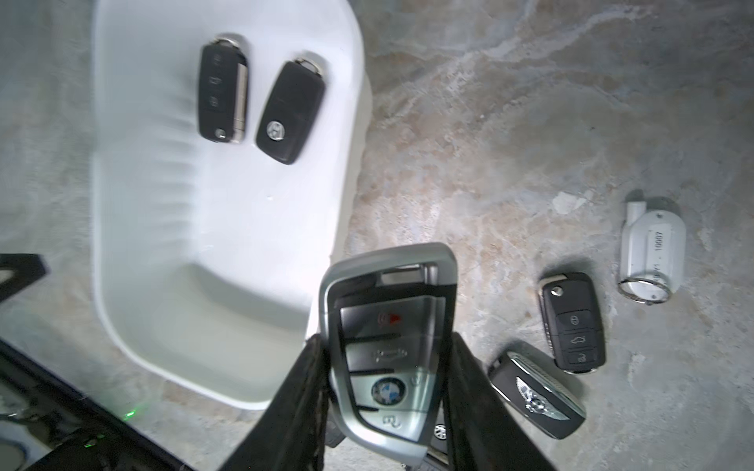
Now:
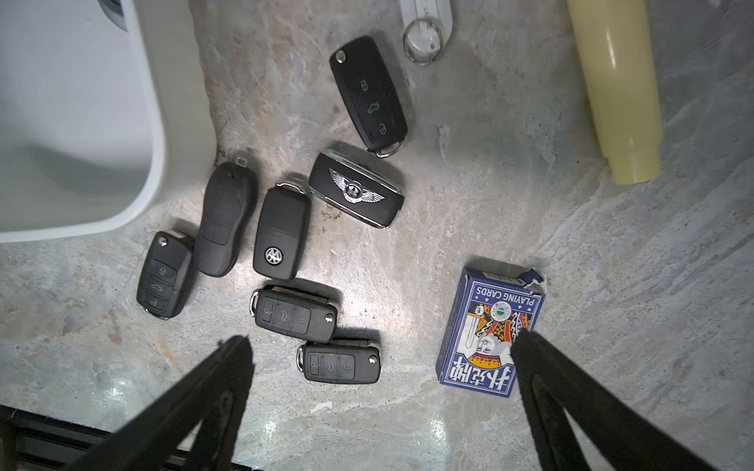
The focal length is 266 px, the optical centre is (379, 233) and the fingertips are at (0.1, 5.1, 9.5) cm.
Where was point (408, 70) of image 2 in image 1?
[612, 298]
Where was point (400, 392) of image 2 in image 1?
out of view
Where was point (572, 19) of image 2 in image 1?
out of view
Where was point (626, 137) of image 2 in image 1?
out of view
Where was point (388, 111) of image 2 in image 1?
[593, 346]
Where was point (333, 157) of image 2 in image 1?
[524, 369]
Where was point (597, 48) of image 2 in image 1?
out of view
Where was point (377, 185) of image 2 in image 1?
[565, 406]
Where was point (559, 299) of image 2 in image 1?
out of view
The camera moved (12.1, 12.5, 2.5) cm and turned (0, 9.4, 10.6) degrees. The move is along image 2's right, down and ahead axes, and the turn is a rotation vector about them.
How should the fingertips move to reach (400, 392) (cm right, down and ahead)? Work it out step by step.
Same point in image 1: out of view, so can't triangulate
Estimated depth: about 23.1 cm
Right of the camera: about 1.8 cm
Down from the camera: about 12.9 cm
From the fingertips = (right, down, depth) - fingertips = (1.8, 12.9, 23.1) - (0.1, 5.1, 9.5) = (1.7, 7.8, 13.6) cm
Would the fingertips close on that exact spot? no
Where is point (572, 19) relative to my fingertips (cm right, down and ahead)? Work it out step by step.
Same point in image 1: out of view, so can't triangulate
Estimated depth: about 17.3 cm
Right of the camera: about 12.6 cm
Down from the camera: about -13.1 cm
From the fingertips = (right, down, depth) - fingertips = (12.6, -13.1, 17.3) - (0.1, 5.1, 9.5) = (12.5, -18.2, 7.8) cm
Would the fingertips close on that exact spot? no
